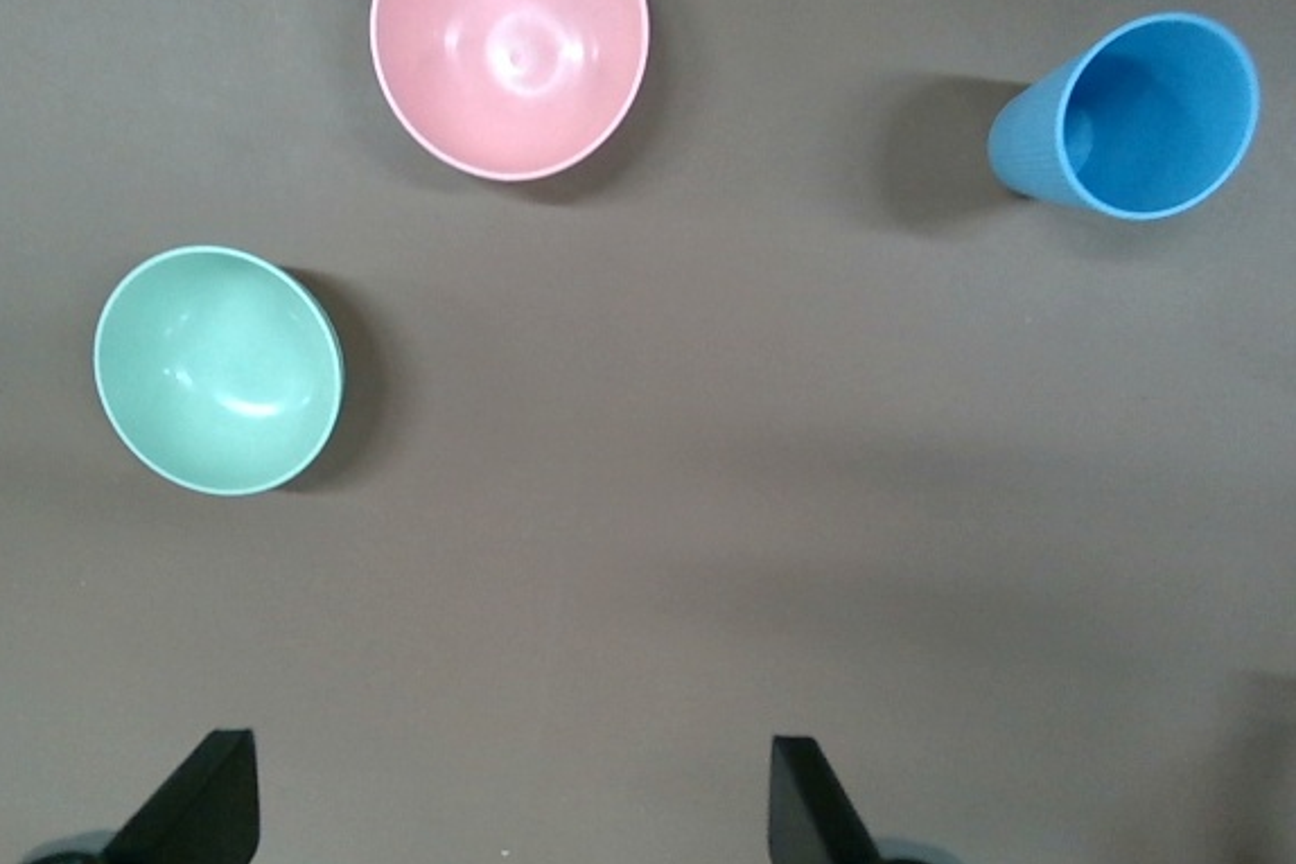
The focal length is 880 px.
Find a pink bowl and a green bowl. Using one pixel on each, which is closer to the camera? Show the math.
Pink bowl: at (511, 10), depth ≈ 45.5 cm
Green bowl: at (215, 353), depth ≈ 51.2 cm
Comparison: 45.5 < 51.2
Closer to the camera: pink bowl
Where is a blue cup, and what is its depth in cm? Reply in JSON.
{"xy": [1143, 122], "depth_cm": 42.4}
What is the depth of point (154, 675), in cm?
57.0
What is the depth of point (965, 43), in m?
0.46
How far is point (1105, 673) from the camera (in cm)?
53.9
